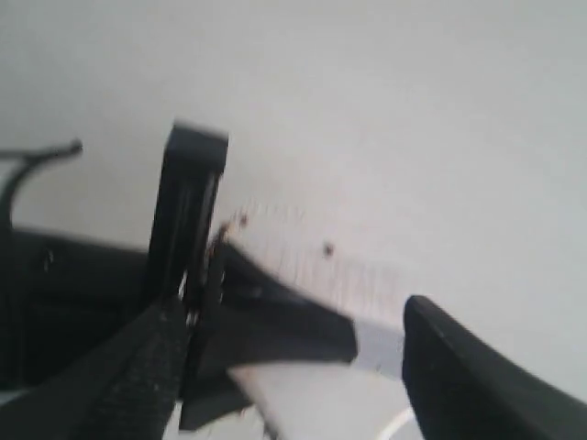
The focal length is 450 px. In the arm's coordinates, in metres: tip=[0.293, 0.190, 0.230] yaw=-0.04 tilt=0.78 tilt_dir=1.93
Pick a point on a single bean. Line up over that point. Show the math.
Single bean: pixel (328, 248)
Spot straight below the gripper: (407, 355)
Gap right in the picture ≈ -0.062 m
Gap up in the picture ≈ 0.090 m
Picture right, in the arm's axes = (cos(yaw), sin(yaw)) = (cos(-0.04), sin(-0.04)) = (0.999, -0.040)
Picture up, in the arm's axes = (-sin(yaw), cos(yaw)) = (0.040, 0.999)
Move = gap right * picture right + gap up * picture up = -0.062 * (0.999, -0.040) + 0.090 * (0.040, 0.999) = (-0.058, 0.092) m
Target = tip + move = (0.293, 0.190) + (-0.058, 0.092) = (0.235, 0.282) m
Length of the move = sqrt((-0.058)^2 + 0.092^2) = 0.109 m
Lined up already (within 0.02 m)? 0.109 >= 0.02, so no
